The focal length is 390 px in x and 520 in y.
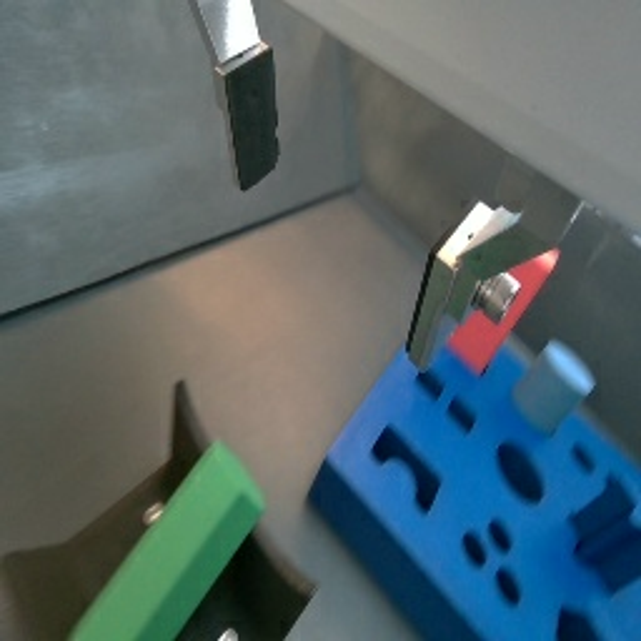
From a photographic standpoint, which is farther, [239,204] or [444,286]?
[239,204]

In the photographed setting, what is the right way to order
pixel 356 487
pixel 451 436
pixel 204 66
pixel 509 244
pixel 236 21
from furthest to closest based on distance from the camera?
pixel 204 66 > pixel 451 436 > pixel 356 487 > pixel 236 21 > pixel 509 244

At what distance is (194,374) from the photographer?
1.096ft

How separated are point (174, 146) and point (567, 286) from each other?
470 millimetres

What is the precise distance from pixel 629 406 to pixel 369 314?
315 mm

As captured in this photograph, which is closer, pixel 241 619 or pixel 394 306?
pixel 241 619

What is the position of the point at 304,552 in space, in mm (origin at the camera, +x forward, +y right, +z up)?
(282, -7, -126)

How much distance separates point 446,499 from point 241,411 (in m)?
0.169

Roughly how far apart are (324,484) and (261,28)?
0.421 m

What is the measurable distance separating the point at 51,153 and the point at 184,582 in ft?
0.952

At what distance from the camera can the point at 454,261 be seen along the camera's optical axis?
0.354 ft

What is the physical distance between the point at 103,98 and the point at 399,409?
33.6 cm

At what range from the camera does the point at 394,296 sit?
485mm

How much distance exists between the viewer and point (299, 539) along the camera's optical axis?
285 millimetres

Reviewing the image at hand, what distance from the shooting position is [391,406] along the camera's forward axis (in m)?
0.315

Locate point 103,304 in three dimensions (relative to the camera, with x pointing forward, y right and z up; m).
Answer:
(0.343, -0.185, 0.011)

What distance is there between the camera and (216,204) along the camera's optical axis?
432mm

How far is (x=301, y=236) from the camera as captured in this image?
0.493 metres

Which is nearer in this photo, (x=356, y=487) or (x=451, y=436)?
(x=356, y=487)

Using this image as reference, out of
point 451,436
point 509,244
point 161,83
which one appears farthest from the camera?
point 161,83

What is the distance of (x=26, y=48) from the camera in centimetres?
31.7

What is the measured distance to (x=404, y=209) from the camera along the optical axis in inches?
22.76

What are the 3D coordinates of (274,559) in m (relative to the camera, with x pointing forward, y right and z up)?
(0.211, -0.021, -0.098)
